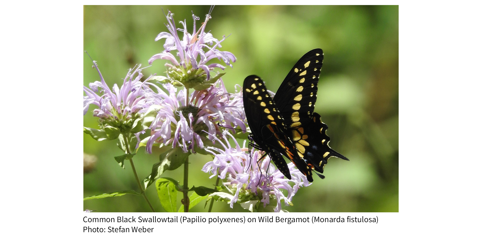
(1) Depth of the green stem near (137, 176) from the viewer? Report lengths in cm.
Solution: About 18.3 centimeters
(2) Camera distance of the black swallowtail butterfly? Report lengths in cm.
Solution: About 20.6 centimeters
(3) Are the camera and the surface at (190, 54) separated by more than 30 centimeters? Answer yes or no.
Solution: No
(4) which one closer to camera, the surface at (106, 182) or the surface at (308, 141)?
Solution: The surface at (308, 141)
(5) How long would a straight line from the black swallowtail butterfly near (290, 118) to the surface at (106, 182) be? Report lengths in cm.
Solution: About 11.8 centimeters
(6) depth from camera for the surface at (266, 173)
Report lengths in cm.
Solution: About 18.9 centimeters
